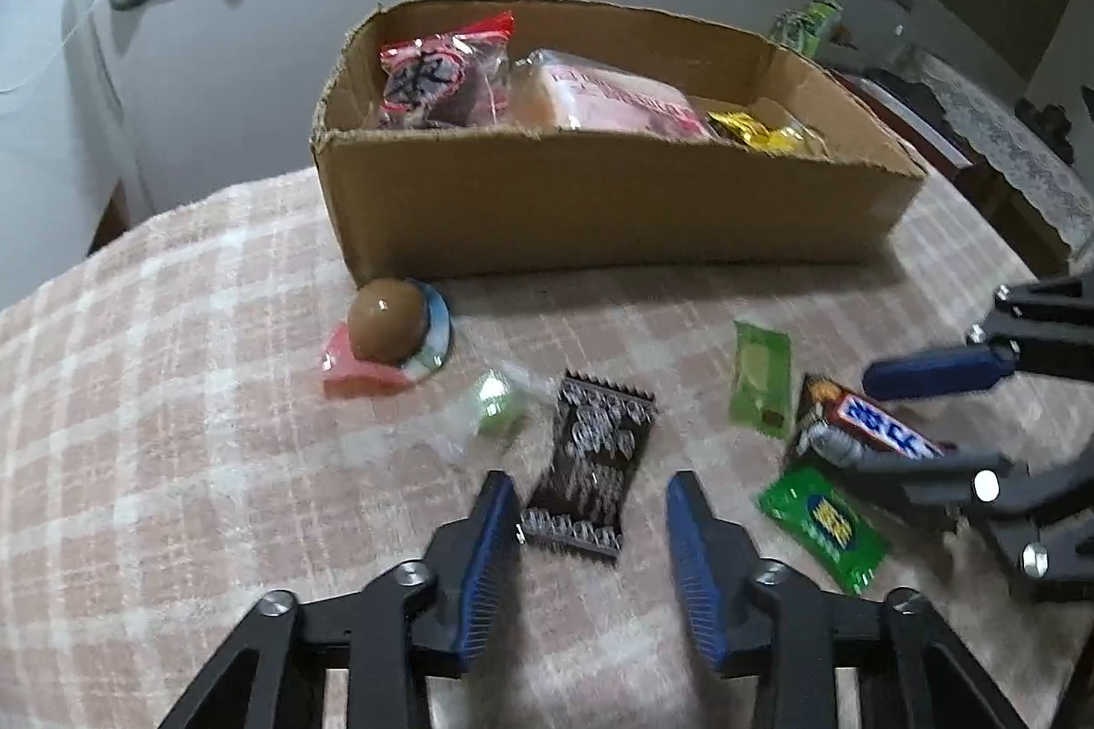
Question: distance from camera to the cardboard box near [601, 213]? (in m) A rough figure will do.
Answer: Roughly 0.15 meters from the viewpoint.

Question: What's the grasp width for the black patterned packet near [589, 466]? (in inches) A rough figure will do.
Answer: I'd say 1 inch.

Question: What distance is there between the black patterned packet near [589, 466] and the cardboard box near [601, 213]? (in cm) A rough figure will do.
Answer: Somewhere around 8 centimeters.

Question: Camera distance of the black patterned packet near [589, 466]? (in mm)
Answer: It's roughly 128 millimeters from the lens.

